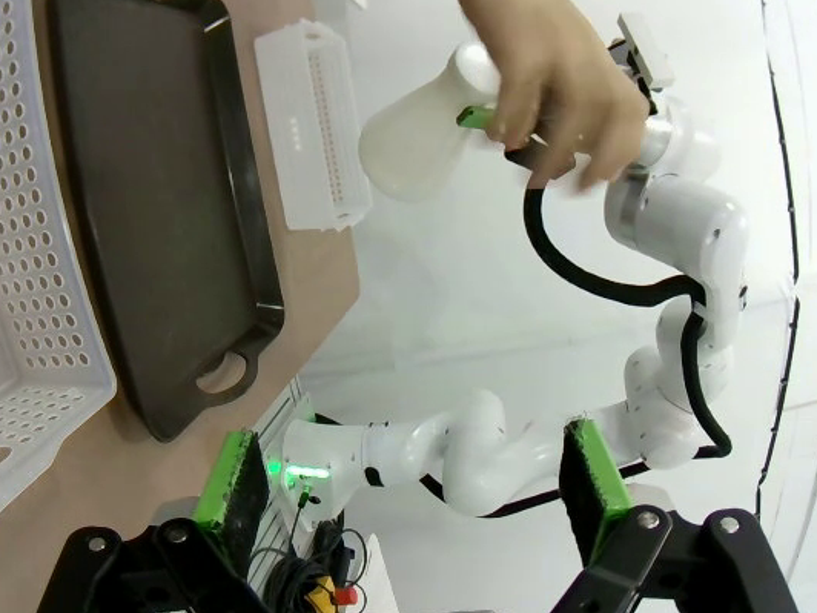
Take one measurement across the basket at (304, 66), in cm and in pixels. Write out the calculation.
Physical span ≈ 27.7 cm
Edges: (296, 23), (330, 227)
Span in pixels = √((330 − 296)² + (227 − 23)²) = 207 px
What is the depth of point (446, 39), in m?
1.542
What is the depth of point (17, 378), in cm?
28.7
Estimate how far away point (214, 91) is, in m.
0.574
